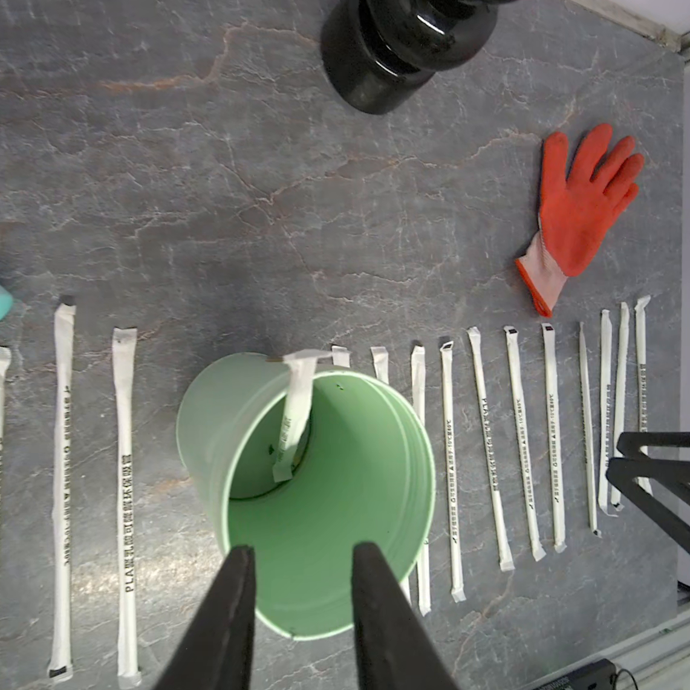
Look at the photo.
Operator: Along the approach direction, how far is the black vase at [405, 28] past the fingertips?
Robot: about 26.1 centimetres
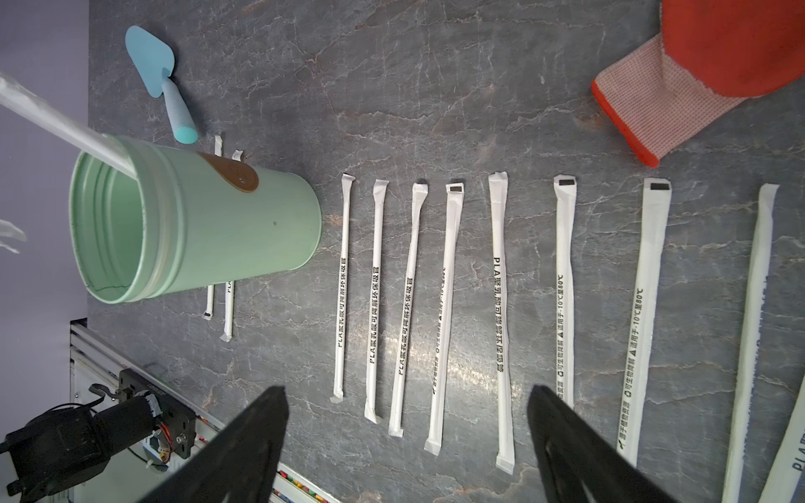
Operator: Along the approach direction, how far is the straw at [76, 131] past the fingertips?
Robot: about 9.8 centimetres
